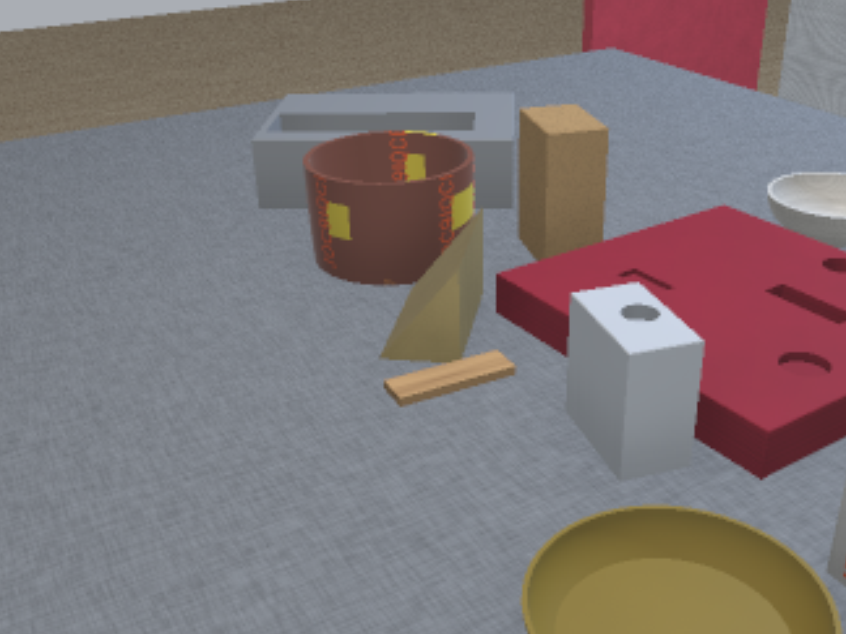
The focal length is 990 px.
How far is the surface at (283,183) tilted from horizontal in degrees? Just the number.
90

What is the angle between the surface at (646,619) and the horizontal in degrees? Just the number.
0

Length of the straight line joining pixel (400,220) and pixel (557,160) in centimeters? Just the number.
10.4

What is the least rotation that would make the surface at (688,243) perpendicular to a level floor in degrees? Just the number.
90

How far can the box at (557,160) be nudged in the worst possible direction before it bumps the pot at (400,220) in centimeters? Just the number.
3.3

